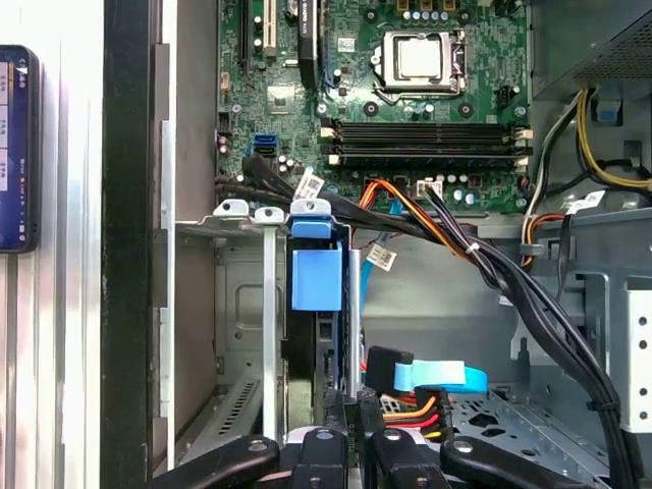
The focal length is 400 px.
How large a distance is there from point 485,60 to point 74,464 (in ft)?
1.544

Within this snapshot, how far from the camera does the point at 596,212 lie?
9.30 inches

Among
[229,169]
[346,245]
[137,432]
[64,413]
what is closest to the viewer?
[137,432]

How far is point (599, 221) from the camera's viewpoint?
22.9 centimetres

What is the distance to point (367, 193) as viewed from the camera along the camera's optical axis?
279 mm

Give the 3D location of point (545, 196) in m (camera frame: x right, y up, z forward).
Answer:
(0.177, 0.043, 0.322)

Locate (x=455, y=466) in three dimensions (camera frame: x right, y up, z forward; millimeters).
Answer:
(34, -56, 103)

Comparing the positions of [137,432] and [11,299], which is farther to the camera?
[11,299]

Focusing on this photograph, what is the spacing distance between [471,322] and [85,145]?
35.3 cm

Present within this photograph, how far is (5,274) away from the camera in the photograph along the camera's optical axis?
33.0 centimetres

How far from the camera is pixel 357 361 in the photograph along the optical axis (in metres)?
0.185

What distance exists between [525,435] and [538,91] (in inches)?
10.11

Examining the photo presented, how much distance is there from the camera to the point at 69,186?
33.2 cm

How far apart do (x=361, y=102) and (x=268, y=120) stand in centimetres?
7.4

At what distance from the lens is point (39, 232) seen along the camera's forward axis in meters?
0.328

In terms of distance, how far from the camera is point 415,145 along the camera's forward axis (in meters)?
0.311

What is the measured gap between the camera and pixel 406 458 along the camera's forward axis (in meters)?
0.100

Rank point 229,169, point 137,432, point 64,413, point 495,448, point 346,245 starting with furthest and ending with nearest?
point 64,413 > point 229,169 > point 346,245 > point 137,432 > point 495,448

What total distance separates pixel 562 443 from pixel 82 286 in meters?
0.364

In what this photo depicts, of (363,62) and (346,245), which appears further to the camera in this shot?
(363,62)

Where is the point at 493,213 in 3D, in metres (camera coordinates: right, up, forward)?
(0.135, 0.029, 0.325)

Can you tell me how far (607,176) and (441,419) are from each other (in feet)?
0.729

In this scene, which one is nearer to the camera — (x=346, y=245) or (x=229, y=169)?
(x=346, y=245)
